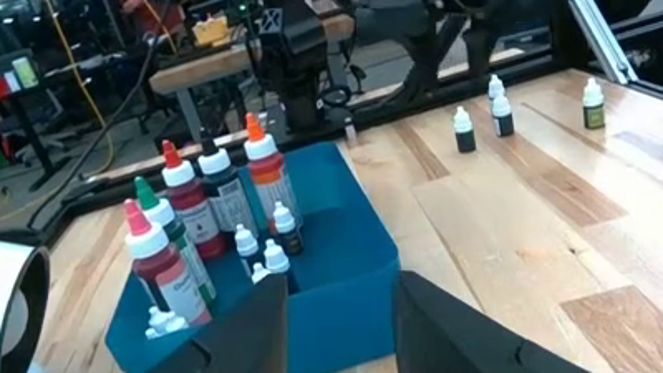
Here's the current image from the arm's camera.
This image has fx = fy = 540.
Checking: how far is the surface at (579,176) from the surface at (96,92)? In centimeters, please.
353 cm
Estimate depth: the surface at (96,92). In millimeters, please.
3478 mm
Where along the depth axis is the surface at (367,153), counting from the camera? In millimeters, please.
669 mm
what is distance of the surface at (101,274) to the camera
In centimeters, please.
56 cm
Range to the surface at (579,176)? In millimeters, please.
485 mm
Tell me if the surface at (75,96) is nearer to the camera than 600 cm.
yes
